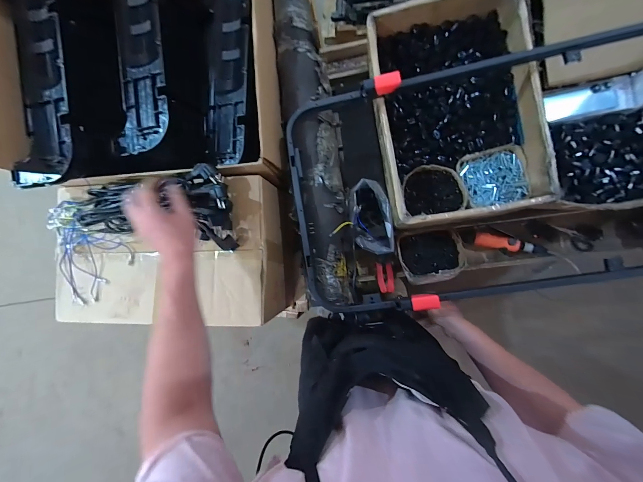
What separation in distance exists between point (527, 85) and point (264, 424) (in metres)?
1.770

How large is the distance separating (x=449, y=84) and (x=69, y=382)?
8.690 ft

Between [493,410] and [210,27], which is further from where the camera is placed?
[210,27]

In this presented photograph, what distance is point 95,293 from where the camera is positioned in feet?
2.285

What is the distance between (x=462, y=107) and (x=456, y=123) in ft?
0.135

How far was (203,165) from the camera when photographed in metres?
0.588

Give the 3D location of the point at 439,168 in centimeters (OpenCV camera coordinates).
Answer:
(31.1, -19.2, 74.5)

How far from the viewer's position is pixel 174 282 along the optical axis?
46.6 cm

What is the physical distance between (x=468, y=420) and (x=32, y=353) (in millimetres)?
2629

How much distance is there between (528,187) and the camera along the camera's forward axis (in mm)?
716

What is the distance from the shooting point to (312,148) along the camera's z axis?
670mm

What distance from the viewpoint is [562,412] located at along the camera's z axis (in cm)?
42.9

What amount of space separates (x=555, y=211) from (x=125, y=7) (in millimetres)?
1148

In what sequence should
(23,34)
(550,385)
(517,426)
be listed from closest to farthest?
(517,426) → (550,385) → (23,34)

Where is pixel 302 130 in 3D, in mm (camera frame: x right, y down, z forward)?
(-46, -262, 668)

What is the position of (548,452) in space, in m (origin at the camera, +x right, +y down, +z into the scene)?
(0.211, 0.197, 0.263)

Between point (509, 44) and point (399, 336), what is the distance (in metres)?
0.768

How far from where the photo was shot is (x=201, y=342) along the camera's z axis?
463mm

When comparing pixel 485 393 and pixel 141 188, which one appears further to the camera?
pixel 141 188

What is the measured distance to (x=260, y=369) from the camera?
5.133ft

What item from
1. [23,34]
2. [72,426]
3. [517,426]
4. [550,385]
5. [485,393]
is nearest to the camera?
[517,426]

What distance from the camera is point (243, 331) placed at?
1.595 m

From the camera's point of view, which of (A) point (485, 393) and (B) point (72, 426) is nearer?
(A) point (485, 393)
